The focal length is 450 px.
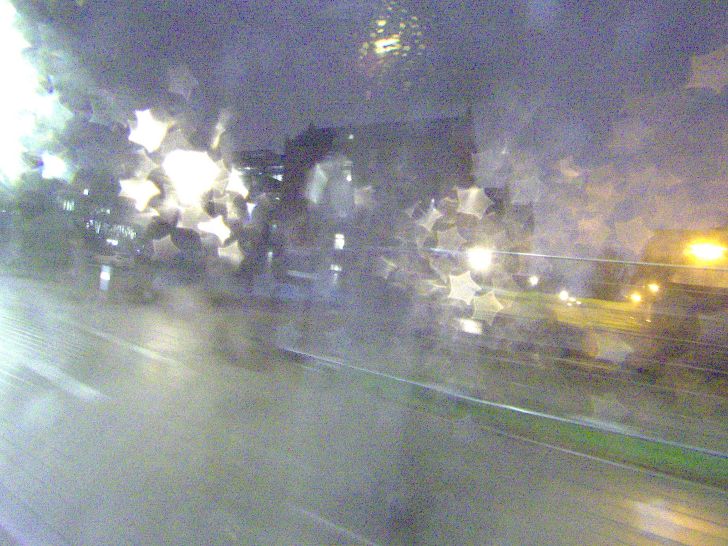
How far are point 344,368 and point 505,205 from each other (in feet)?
26.8

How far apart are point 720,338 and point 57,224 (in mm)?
24622

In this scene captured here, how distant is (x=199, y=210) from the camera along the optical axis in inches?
2593

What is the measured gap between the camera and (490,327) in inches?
561

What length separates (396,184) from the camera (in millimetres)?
2205

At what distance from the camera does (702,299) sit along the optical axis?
11.5 m

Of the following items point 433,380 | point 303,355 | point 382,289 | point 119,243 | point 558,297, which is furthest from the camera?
point 119,243

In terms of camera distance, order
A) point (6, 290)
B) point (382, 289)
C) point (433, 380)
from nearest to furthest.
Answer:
point (382, 289)
point (433, 380)
point (6, 290)

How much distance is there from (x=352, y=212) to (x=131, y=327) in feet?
140

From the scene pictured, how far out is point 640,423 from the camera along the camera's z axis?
5883 millimetres

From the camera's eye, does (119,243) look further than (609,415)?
Yes

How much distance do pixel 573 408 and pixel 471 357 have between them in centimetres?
412

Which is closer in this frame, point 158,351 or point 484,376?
point 158,351

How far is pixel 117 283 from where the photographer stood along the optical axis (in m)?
22.3

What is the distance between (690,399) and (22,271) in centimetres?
2397

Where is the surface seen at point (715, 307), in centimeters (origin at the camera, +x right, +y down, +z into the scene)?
(853, 82, 1129)

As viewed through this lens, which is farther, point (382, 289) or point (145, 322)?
point (145, 322)

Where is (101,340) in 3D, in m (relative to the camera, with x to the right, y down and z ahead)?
(-4.77, 1.17, 7.94)

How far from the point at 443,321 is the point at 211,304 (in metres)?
10.1

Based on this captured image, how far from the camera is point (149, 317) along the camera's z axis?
12.2 metres

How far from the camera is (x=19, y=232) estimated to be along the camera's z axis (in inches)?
757

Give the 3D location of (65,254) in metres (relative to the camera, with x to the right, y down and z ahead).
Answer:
(-13.66, -0.83, 19.98)

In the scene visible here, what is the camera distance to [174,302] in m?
17.5
